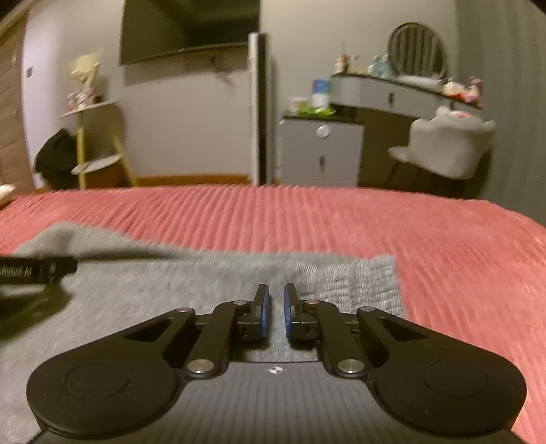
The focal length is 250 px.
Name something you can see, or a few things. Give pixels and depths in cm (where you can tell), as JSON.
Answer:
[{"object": "white chair", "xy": [447, 147], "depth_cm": 101.6}, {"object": "bedspread", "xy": [341, 219], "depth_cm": 32.4}, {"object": "pants", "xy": [191, 283]}]

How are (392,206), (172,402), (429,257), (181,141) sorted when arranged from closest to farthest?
(172,402), (429,257), (392,206), (181,141)

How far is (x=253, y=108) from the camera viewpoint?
1.39 m

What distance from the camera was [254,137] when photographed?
1.48 m

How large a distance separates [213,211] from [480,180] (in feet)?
5.13

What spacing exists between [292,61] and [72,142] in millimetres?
1886

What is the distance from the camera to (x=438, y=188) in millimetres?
1316

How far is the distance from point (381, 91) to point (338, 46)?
52.2cm

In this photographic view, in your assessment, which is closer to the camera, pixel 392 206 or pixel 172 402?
pixel 172 402

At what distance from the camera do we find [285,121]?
1277 millimetres

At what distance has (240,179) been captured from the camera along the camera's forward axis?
1.80 meters

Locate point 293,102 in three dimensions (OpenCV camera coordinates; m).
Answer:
(0.082, -0.827, 1.439)

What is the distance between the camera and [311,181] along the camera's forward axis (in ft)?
4.66

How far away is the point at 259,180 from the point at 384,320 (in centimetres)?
157.6

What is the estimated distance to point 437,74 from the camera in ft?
4.21

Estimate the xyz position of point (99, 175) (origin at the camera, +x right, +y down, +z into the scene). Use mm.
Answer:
(-1347, -461, 1540)

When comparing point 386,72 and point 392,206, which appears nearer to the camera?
point 392,206

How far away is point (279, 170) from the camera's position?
1.51 m
